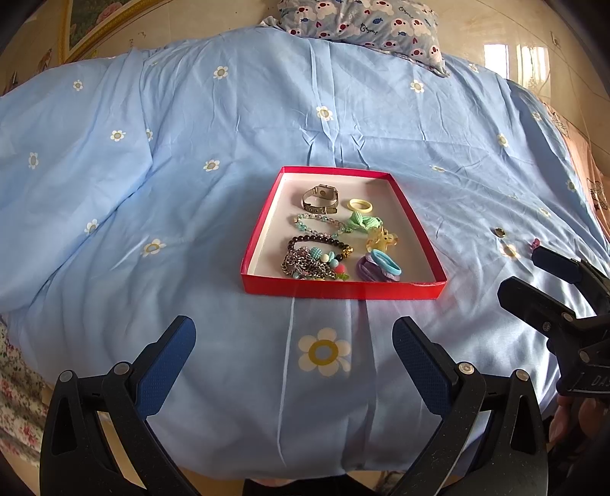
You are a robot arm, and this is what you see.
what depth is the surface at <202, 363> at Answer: 19.3 centimeters.
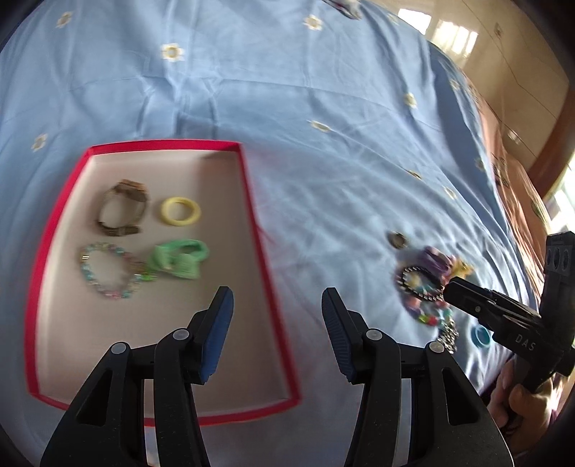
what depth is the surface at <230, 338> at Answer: 15.3 centimeters.
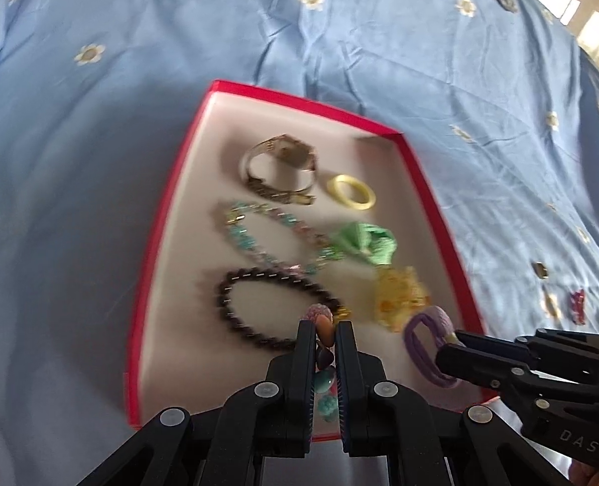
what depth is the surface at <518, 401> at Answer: 10.1 centimeters.
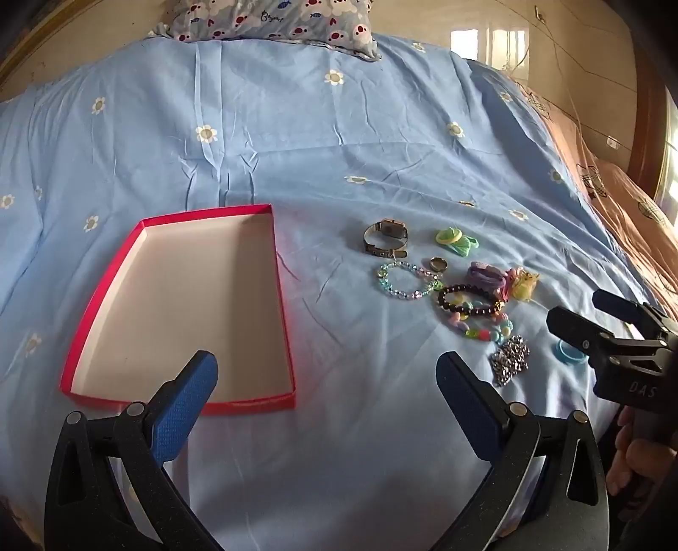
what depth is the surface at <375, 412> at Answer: 16.3 centimeters.
